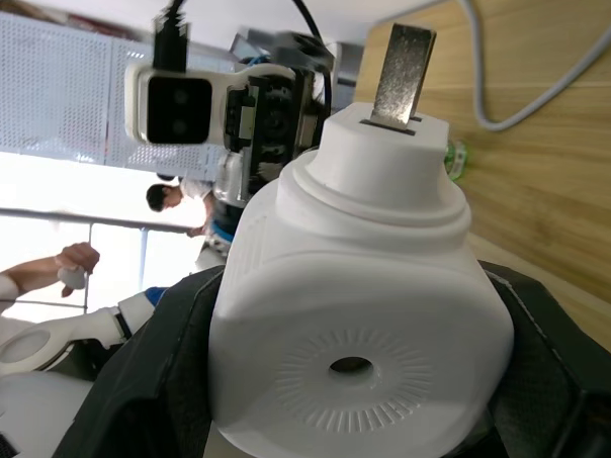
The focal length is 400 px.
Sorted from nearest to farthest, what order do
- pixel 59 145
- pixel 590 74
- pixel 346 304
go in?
pixel 346 304
pixel 590 74
pixel 59 145

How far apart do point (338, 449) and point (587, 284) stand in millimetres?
264

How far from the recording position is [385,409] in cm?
8.2

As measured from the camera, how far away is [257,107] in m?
0.232

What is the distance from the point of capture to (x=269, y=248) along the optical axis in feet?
0.235

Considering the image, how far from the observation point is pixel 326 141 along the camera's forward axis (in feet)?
0.233

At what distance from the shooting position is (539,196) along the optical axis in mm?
316

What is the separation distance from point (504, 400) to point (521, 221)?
0.965 ft

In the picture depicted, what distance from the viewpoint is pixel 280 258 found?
0.067 m

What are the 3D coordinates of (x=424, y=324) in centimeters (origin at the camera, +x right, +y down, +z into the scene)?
(2.1, 1.7, 6.9)

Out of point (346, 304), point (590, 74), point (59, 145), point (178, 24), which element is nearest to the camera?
point (346, 304)

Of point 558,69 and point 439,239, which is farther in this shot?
point 558,69

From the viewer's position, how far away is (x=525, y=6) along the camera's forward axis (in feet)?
1.158

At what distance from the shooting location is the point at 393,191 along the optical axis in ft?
0.218

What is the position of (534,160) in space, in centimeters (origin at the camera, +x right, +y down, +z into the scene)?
(19.1, -5.7, 32.4)

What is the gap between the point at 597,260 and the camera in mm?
265

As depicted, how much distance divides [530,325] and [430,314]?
0.060 feet

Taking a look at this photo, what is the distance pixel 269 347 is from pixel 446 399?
1.51 inches

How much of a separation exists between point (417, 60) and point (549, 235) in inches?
11.54

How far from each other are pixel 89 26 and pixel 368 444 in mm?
1513

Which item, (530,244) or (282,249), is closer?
(282,249)

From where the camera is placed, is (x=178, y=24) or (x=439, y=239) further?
(x=178, y=24)

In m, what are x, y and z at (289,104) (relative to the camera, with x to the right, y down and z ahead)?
(-0.009, -0.075, 0.238)
